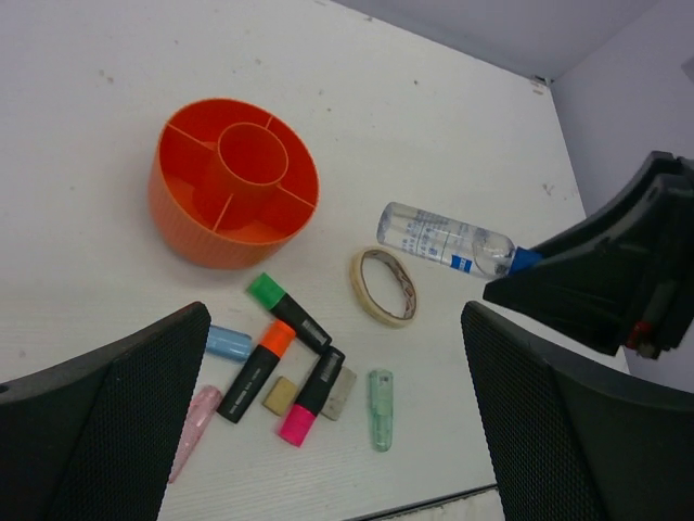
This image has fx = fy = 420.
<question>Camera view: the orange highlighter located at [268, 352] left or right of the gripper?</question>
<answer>left</answer>
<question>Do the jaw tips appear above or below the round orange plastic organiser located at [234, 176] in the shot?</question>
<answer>below</answer>
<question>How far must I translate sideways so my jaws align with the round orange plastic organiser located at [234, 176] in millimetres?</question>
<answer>left 87 mm</answer>
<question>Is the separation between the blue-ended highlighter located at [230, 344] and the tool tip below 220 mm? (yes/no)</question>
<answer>no</answer>
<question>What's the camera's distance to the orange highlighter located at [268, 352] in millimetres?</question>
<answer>416 mm</answer>
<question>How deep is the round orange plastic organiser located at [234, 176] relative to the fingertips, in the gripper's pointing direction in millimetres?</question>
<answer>200 mm</answer>
